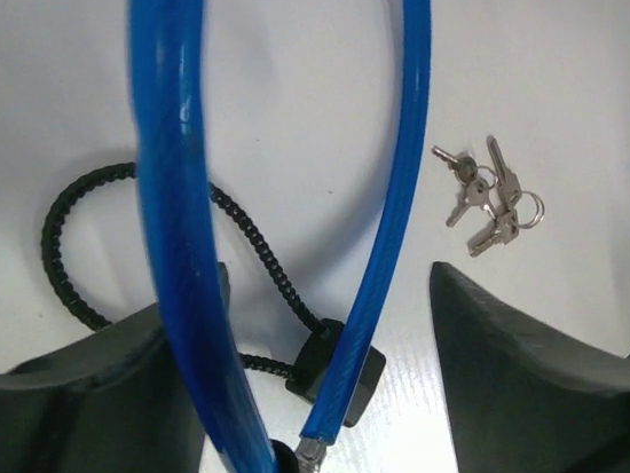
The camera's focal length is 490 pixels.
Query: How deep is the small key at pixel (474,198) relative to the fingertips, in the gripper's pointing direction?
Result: 92 mm
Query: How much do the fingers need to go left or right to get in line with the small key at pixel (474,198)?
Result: 76 mm to the right
